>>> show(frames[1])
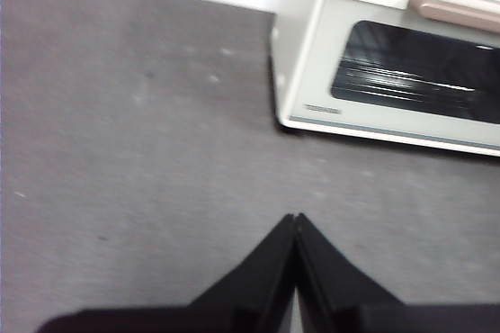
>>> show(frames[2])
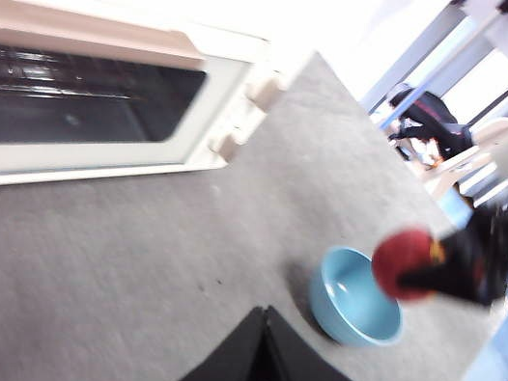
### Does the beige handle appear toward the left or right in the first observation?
Right.

